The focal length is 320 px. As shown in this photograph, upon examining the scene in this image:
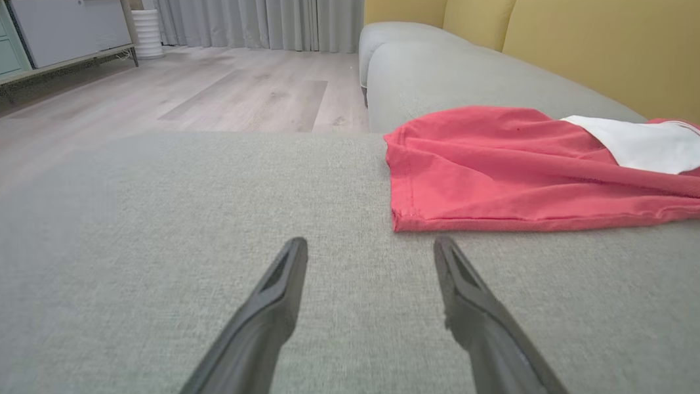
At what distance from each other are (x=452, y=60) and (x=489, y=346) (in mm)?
1013

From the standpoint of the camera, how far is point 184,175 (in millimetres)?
300

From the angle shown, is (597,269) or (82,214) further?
(82,214)

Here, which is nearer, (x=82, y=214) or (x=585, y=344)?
(x=585, y=344)

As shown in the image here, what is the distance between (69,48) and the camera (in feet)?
6.268

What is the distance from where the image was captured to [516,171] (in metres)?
0.270

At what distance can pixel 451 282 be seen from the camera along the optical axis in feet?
0.276

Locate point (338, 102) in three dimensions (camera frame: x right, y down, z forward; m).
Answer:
(-0.063, -0.534, 1.870)

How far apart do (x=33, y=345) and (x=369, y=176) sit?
0.239m

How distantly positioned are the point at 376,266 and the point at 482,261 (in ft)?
0.222

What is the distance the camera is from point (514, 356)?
0.199ft

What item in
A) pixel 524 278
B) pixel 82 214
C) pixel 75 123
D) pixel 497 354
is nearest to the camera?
pixel 497 354

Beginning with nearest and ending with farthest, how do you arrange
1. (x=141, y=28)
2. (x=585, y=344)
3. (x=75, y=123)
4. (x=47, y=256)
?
(x=585, y=344)
(x=47, y=256)
(x=75, y=123)
(x=141, y=28)

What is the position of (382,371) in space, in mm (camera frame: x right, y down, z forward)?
(15, 81, 143)

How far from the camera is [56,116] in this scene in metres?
1.561

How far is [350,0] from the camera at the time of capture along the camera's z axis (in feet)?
10.459

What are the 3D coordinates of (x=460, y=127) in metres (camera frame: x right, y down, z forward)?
(0.110, -0.069, 0.321)

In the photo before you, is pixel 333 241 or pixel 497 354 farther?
pixel 333 241

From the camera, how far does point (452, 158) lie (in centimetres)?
28.7

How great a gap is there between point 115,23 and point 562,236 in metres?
2.948

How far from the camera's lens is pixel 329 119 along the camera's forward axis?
1.605 m

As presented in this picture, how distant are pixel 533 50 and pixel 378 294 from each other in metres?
1.395

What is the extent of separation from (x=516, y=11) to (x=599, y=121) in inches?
52.99
